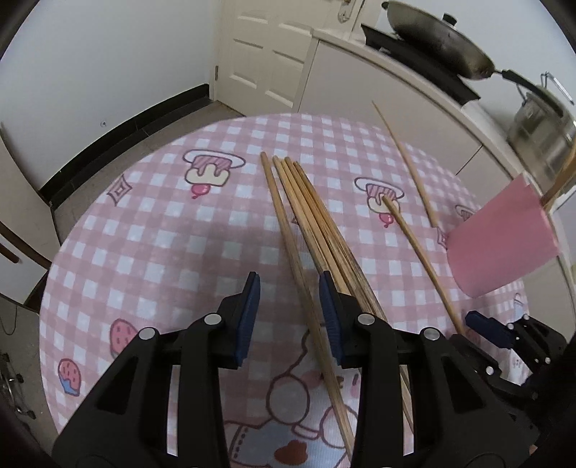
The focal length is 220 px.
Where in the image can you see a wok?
[439, 40]

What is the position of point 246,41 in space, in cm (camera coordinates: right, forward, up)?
(-24.0, 91.7, 100.1)

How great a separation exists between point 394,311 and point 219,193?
154mm

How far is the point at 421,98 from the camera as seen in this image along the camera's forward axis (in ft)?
0.994

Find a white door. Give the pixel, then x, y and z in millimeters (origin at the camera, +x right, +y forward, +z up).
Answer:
(266, 54), at (-120, 924, 881)

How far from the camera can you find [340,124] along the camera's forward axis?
0.789 feet

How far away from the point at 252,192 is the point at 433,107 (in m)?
0.364

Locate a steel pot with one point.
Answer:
(544, 133)

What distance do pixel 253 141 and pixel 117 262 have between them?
0.153 m

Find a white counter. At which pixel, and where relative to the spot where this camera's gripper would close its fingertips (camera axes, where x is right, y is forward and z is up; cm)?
[396,79], offset (19.4, 17.9, 29.3)

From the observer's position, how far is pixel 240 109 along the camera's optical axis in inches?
52.25

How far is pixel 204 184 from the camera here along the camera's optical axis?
159 millimetres

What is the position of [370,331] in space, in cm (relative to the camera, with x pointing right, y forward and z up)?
(2.9, 6.9, -3.9)

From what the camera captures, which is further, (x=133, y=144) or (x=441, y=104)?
(x=133, y=144)

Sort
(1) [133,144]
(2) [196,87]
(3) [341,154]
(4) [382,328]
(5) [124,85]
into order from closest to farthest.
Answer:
(4) [382,328] → (3) [341,154] → (5) [124,85] → (1) [133,144] → (2) [196,87]

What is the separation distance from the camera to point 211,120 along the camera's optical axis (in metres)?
1.259

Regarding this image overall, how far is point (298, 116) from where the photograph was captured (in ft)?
0.756

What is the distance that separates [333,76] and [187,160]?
371 millimetres

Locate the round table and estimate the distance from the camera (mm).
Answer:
(144,223), 132 mm

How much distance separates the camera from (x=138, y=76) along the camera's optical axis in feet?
2.754

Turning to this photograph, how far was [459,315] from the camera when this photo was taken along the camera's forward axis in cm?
14.3

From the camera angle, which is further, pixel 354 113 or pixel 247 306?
pixel 354 113
